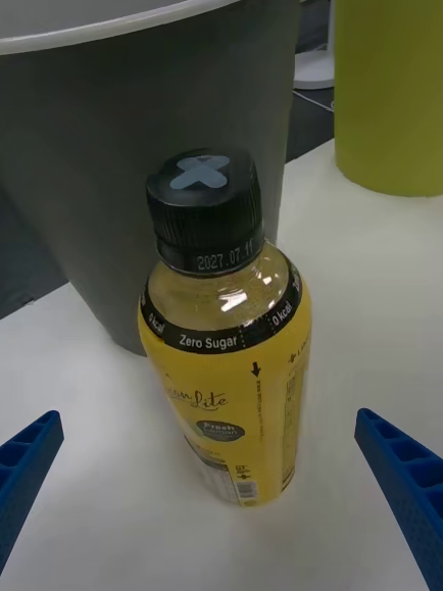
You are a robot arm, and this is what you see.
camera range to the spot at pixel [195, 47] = 14.7 cm
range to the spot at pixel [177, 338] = 12.2 cm
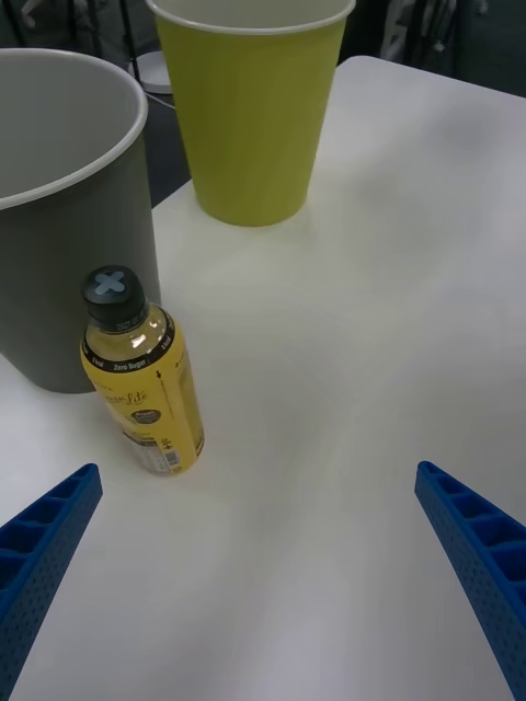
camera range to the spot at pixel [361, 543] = 34.8 cm
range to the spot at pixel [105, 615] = 31.4 cm
